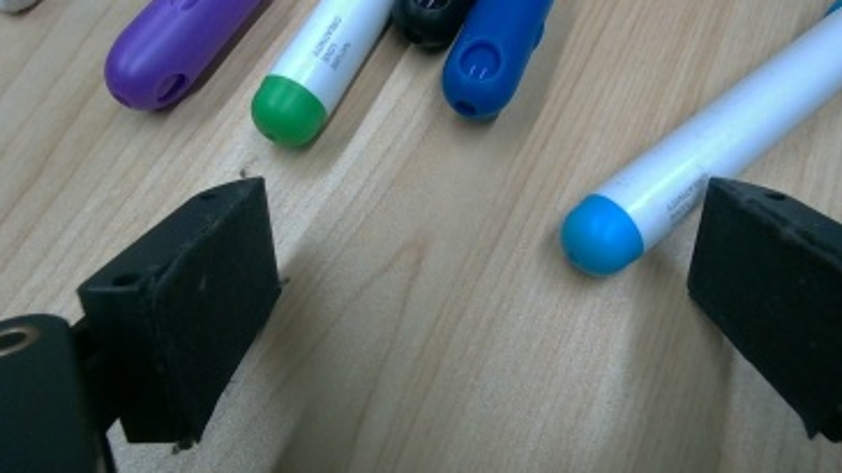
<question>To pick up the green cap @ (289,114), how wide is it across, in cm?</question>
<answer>1.5 cm.</answer>
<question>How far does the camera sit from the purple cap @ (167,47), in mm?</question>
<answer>106 mm.</answer>
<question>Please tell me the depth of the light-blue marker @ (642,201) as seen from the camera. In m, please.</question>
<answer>0.091 m.</answer>
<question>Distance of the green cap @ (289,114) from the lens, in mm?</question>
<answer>101 mm.</answer>
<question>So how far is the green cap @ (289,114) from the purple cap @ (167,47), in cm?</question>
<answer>3.2 cm.</answer>
